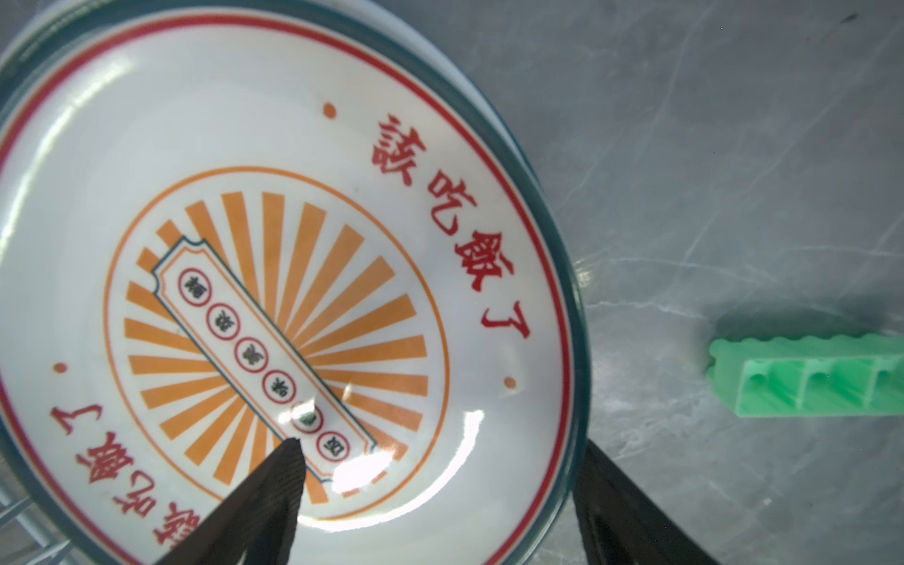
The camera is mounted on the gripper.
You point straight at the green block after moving 120 mm to the right and 12 mm up.
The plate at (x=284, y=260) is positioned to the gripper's left.
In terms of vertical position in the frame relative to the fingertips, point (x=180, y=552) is further down.
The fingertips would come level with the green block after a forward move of 18 mm.
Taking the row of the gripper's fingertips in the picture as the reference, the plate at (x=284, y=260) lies above it.
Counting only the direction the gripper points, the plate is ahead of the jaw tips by 24 mm.
